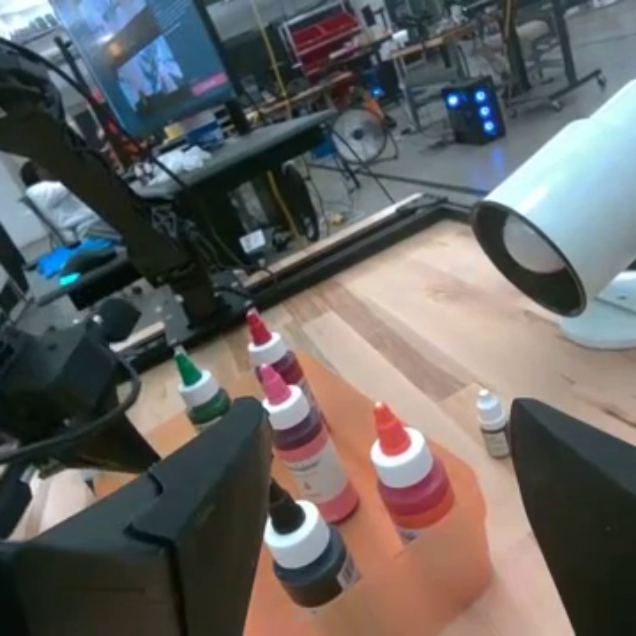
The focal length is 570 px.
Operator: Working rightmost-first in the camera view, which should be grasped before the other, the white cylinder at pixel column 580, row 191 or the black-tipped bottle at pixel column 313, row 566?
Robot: the white cylinder
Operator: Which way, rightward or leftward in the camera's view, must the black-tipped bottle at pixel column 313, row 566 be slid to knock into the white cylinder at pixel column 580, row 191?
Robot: rightward
